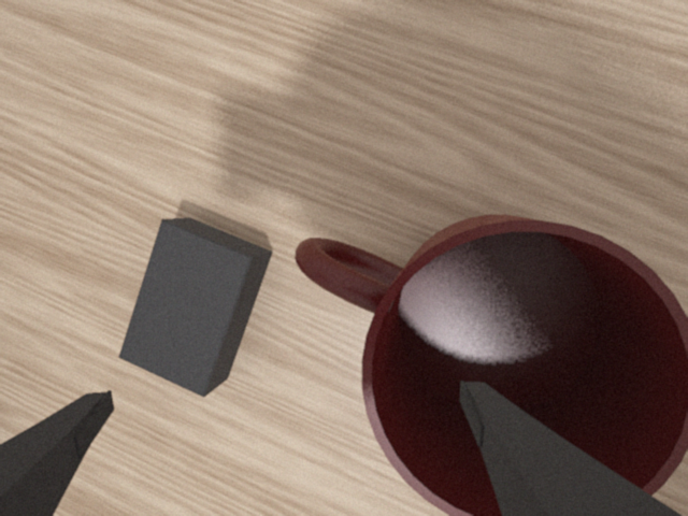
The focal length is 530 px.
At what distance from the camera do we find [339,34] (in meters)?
0.233

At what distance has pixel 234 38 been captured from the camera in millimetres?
242

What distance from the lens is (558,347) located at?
224 mm

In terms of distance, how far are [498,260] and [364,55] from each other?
106 millimetres

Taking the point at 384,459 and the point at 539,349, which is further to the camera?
the point at 384,459

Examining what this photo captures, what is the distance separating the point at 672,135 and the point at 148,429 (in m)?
0.274

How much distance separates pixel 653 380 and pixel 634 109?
0.112 meters

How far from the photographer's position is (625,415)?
0.563ft

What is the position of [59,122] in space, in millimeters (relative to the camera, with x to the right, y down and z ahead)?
(-141, -68, 263)

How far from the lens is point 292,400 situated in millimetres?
254

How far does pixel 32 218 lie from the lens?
27.2 centimetres

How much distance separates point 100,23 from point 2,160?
8.7 centimetres

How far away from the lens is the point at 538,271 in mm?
222

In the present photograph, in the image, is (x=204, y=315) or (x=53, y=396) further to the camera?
(x=53, y=396)

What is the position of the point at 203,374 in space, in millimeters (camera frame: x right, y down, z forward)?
(-61, 51, 231)

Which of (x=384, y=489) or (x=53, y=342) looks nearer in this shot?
(x=384, y=489)

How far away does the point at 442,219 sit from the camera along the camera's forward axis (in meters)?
0.232
